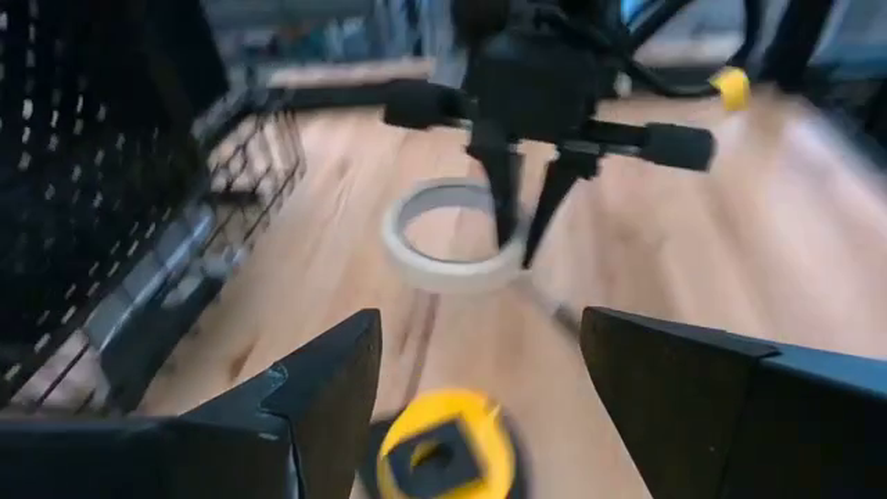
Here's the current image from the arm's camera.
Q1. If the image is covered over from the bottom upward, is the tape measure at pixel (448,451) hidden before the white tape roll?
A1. yes

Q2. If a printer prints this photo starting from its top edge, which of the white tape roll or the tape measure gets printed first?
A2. the white tape roll

